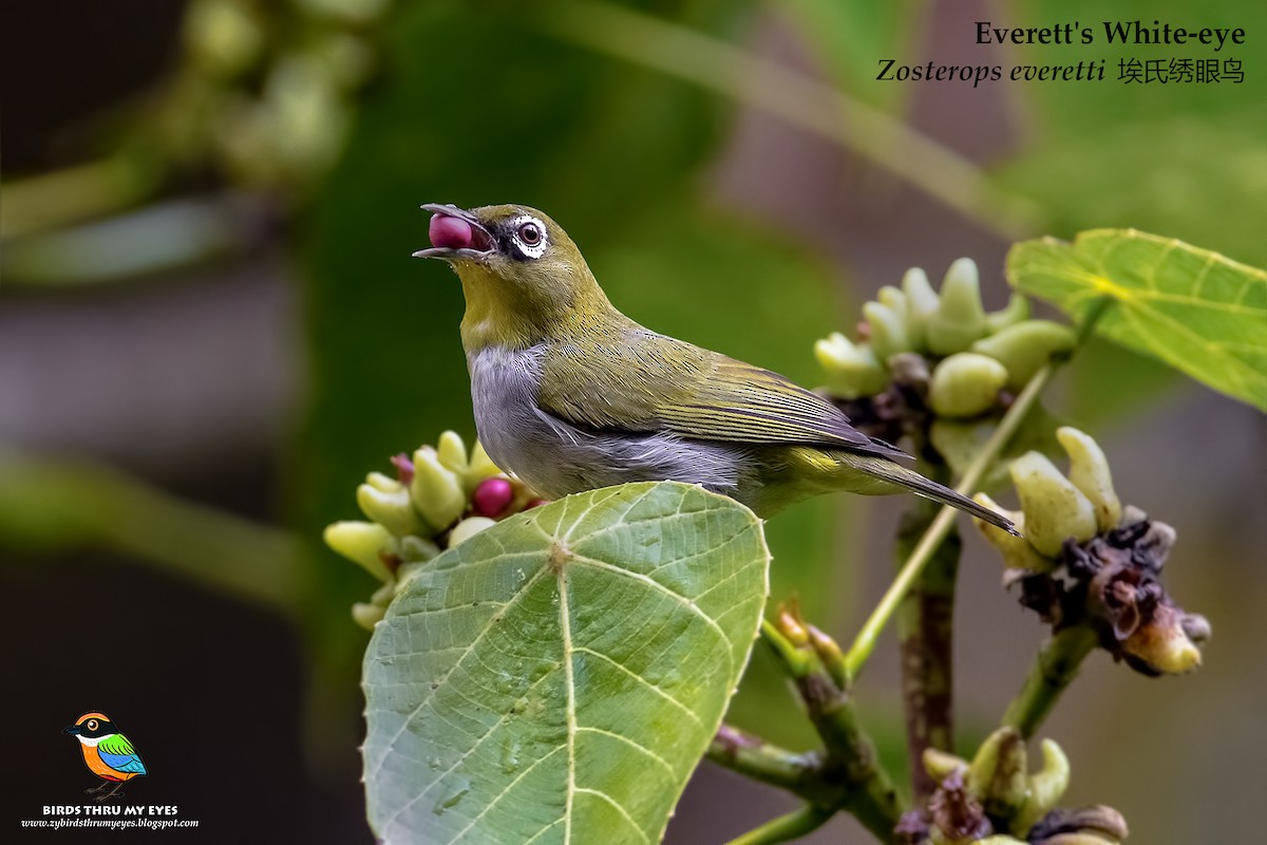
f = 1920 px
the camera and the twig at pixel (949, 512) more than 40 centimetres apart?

No

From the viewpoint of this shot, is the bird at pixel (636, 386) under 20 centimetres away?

No

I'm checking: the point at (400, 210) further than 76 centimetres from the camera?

No

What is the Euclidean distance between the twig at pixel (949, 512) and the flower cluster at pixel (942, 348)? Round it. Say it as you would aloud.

Three centimetres

